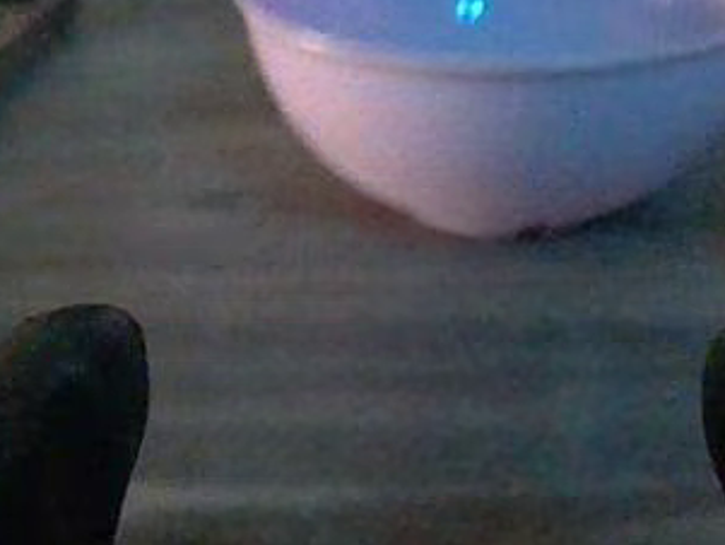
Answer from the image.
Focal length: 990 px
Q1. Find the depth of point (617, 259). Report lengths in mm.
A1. 235 mm

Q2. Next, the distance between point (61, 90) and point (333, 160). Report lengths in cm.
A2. 15.3 cm

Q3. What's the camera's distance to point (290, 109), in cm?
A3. 22.7 cm

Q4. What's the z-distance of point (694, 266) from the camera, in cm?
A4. 23.0 cm

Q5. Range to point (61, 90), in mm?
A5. 342 mm

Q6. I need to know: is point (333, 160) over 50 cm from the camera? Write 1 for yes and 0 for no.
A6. 0

